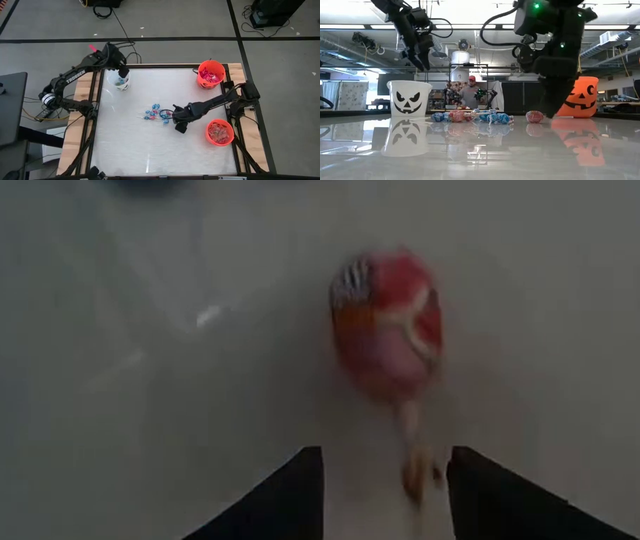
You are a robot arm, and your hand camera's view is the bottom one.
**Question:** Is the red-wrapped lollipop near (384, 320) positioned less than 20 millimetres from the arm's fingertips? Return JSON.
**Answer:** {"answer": false}

